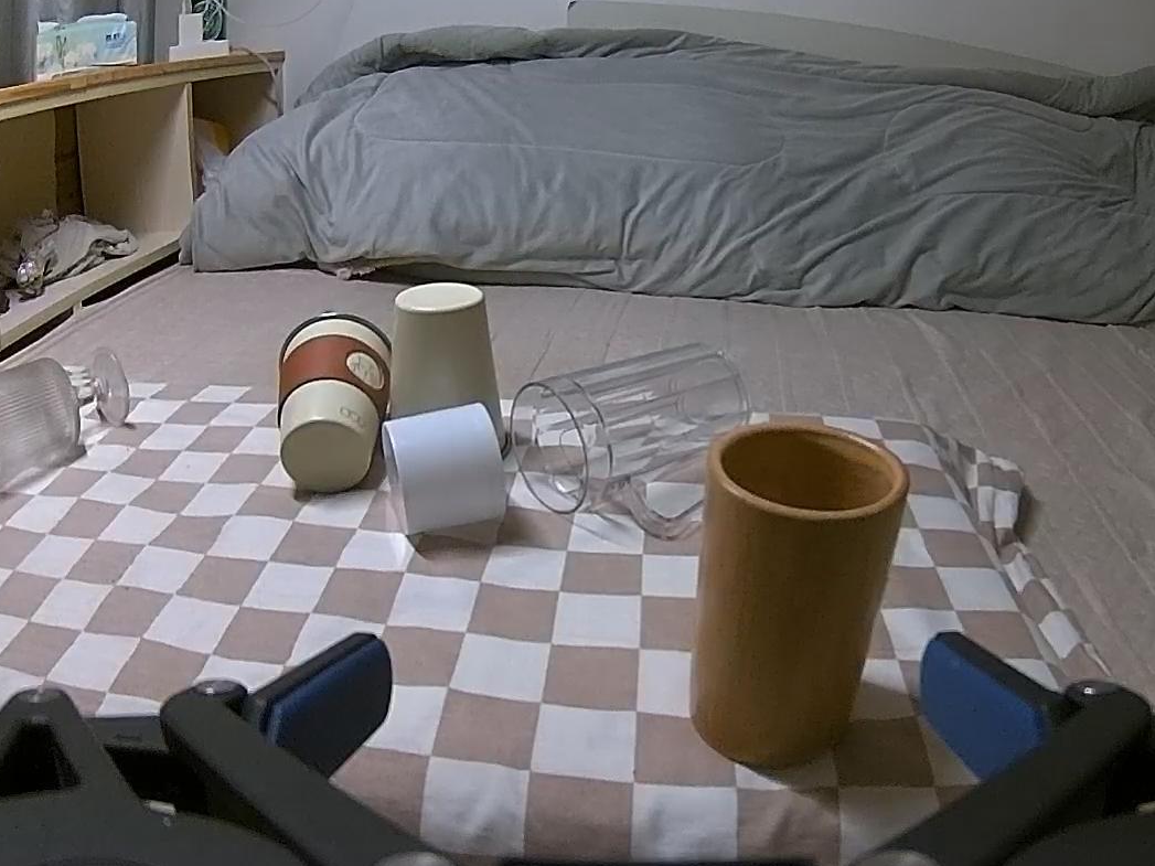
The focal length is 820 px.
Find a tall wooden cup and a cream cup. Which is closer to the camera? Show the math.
Tall wooden cup: pixel (794, 591), depth ≈ 26.5 cm
Cream cup: pixel (447, 349), depth ≈ 47.3 cm
Comparison: 26.5 < 47.3
Answer: tall wooden cup
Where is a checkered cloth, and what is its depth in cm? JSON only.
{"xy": [535, 608], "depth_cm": 38.3}
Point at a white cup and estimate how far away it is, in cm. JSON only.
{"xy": [441, 470], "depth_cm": 40.9}
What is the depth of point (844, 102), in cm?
123.3
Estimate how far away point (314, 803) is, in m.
0.064
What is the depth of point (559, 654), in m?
0.355
